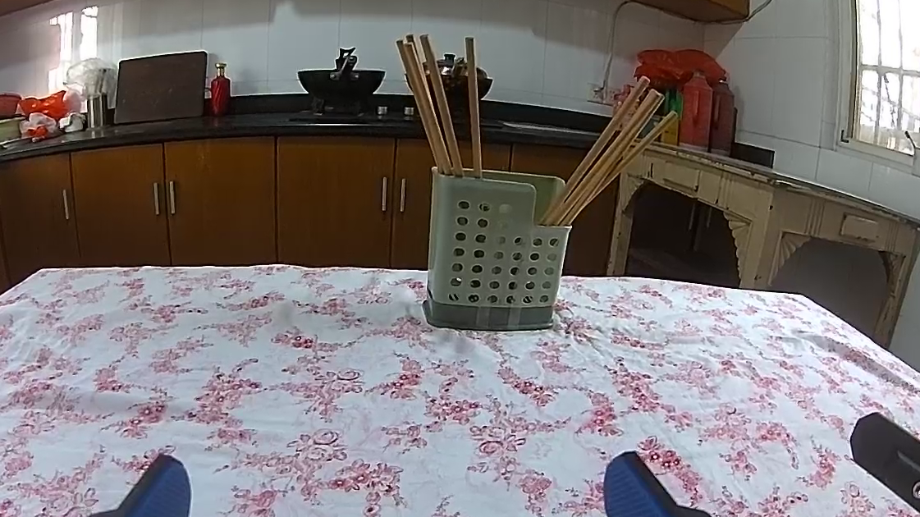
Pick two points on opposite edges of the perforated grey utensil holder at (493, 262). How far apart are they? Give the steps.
True span ≈ 13.0 cm
Edges: (429, 246), (563, 256)
Span in the image = sqrt((563 - 429)^2 + (256 - 246)^2) = 134 px
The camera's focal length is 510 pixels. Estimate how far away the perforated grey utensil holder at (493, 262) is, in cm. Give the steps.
Depth = focal length * true span / span in the image = 510 * 13.0 / 134 = 49.5 cm
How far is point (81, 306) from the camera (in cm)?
47.8
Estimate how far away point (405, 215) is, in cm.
163.1
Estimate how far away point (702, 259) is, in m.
1.508
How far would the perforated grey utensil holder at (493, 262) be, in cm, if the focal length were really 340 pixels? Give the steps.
Depth = focal length * true span / span in the image = 340 * 13.0 / 134 = 33.0 cm
